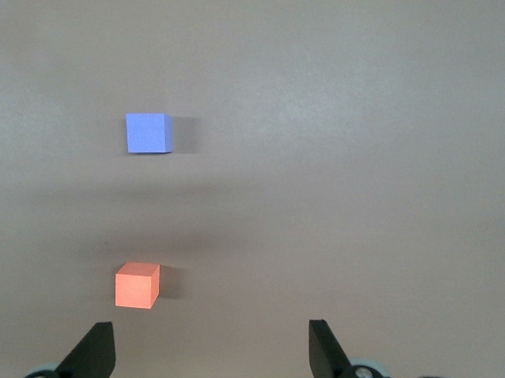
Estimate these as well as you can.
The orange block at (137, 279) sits 433 mm from the gripper's fingertips.
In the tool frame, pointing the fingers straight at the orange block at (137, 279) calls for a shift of 149 mm left and 111 mm down.
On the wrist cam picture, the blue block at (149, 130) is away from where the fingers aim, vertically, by 136 mm up.
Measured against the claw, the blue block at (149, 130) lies left.
